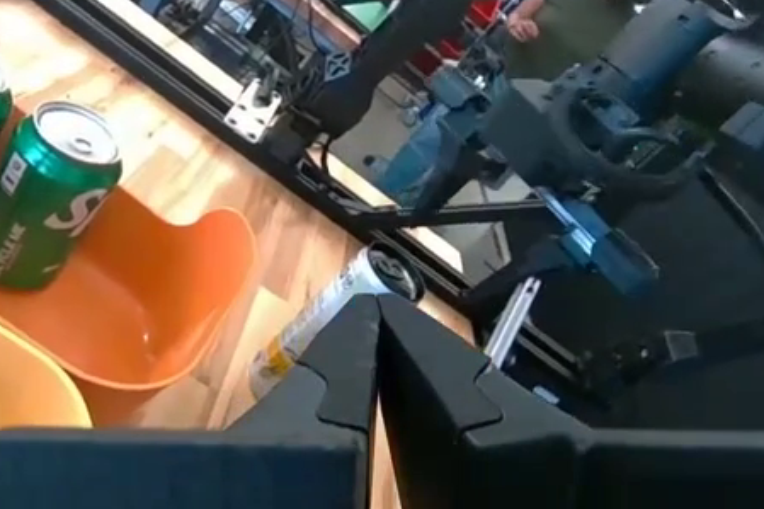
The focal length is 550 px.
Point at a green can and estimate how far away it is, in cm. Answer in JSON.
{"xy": [58, 176], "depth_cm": 31.2}
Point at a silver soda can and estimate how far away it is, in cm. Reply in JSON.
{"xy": [380, 273], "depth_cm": 38.5}
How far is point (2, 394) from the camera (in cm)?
22.7
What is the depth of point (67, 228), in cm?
33.9
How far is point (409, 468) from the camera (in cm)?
8.1
